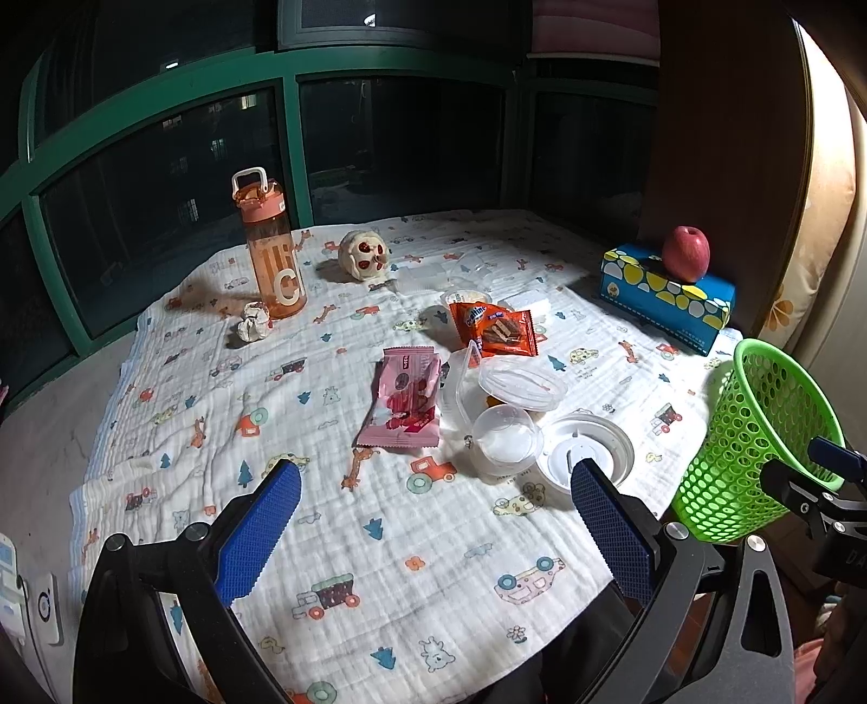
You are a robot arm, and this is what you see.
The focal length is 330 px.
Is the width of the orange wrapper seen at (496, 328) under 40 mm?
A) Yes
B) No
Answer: B
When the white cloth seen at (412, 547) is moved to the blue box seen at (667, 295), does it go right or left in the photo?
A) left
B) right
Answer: B
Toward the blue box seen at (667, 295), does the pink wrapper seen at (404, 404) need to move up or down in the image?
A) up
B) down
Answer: A
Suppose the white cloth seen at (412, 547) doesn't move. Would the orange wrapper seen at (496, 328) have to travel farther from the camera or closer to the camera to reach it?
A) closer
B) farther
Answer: A
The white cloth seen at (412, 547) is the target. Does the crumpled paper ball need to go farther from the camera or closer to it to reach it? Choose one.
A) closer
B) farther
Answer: A
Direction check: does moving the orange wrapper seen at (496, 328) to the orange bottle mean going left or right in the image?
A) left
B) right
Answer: A
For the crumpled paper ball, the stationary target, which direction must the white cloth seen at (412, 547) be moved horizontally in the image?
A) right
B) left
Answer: B
